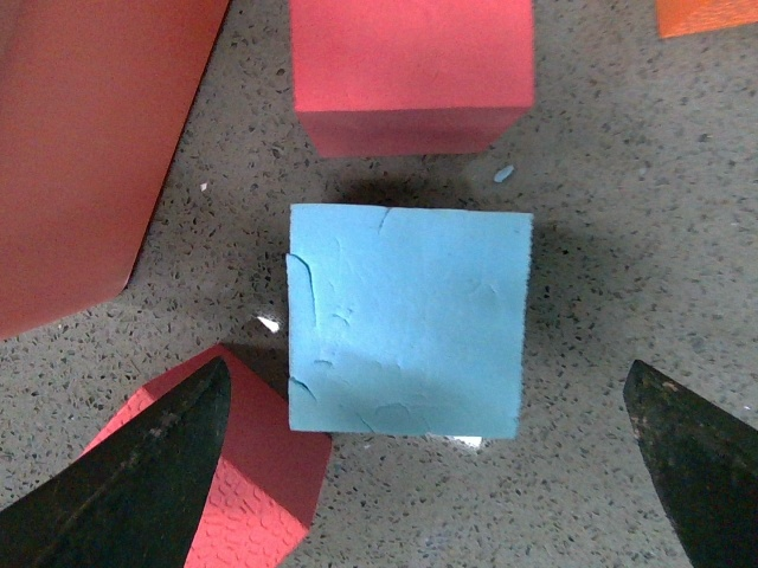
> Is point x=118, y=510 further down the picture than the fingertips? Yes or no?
yes
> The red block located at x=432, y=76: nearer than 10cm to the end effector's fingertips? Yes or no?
yes
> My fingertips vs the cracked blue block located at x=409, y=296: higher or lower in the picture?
lower
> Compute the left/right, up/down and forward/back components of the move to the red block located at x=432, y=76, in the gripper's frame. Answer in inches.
0.1in to the right, then 2.2in up, then 1.8in forward
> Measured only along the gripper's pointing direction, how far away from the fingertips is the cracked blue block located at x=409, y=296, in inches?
0.9in
